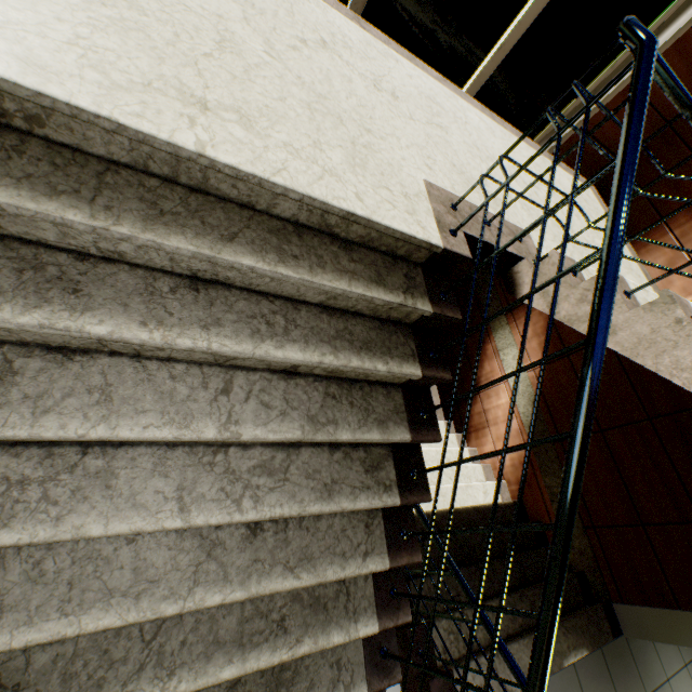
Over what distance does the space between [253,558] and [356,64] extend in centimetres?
298

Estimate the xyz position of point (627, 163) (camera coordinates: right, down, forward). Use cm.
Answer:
(98, -63, 121)

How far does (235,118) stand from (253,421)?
125 centimetres

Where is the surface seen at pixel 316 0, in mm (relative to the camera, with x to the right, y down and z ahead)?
(-213, -2479, 2482)

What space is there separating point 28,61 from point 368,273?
1.34 meters

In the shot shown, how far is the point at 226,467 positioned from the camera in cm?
147

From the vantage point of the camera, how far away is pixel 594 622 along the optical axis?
354 centimetres

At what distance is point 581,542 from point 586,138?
441 centimetres

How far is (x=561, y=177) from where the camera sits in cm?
388

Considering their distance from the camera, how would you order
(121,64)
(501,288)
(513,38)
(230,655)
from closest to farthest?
(121,64)
(230,655)
(513,38)
(501,288)

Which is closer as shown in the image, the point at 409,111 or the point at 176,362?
the point at 176,362

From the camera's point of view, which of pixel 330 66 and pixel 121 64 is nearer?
pixel 121 64

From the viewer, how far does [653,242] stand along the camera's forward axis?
1.79 m

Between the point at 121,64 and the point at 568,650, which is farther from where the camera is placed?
the point at 568,650

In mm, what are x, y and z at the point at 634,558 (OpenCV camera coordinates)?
(3079, 2270, 3697)

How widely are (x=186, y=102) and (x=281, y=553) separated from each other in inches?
75.6

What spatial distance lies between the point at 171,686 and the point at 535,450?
4.71 metres

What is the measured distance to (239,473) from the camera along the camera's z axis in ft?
4.87

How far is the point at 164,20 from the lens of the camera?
1474 millimetres

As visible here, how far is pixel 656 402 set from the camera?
146 inches

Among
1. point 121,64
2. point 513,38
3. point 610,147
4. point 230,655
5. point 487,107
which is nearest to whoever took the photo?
point 121,64

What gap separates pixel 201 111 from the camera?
1331mm

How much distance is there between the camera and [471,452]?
5480 millimetres
